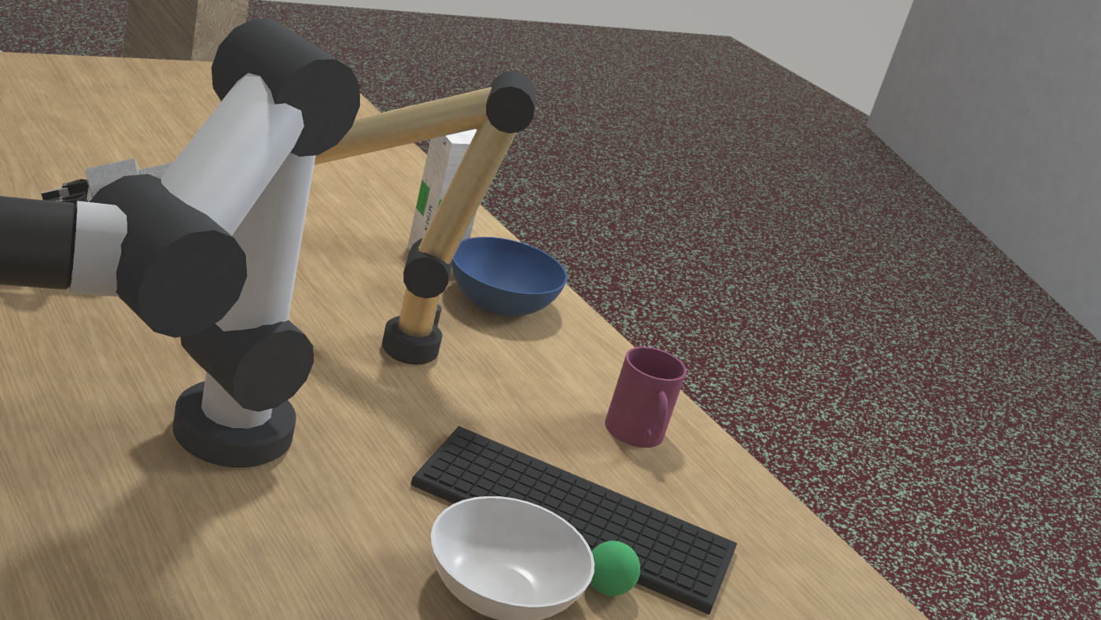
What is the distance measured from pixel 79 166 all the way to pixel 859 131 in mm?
5231

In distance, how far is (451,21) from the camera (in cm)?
646.6

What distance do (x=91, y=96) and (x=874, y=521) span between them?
2189 millimetres

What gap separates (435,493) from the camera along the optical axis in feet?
4.608

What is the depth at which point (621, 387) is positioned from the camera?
1588mm

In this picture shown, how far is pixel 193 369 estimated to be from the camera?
150.9cm

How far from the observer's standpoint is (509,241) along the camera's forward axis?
1.901m

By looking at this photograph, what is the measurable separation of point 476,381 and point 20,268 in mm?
733

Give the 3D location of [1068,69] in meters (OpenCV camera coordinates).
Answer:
(2.121, -0.984, 5.156)

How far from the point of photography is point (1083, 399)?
4.286m

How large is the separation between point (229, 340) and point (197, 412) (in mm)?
116

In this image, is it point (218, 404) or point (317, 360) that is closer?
point (218, 404)

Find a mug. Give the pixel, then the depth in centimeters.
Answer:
(645, 396), 156.8 centimeters

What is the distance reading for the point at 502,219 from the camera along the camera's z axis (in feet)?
14.489

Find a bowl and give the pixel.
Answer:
[510, 558]

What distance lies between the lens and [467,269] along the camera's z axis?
6.139 feet

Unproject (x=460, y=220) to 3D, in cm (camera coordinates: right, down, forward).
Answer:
(-11.2, -11.1, 156.2)

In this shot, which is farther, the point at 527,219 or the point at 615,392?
the point at 527,219

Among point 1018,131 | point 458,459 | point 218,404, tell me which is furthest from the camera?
point 1018,131
